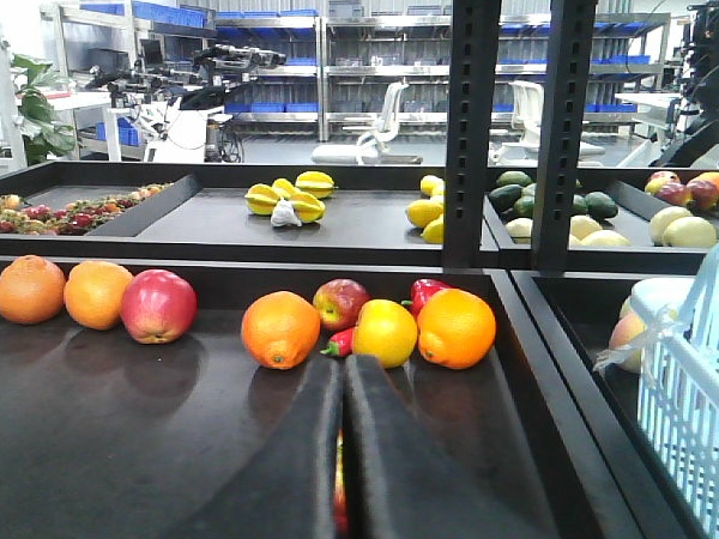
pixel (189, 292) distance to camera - 0.783 m.
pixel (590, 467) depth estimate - 0.456 m.
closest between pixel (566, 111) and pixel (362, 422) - Pixel (362, 422).
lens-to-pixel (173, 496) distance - 0.515 m.
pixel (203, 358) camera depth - 0.750 m.
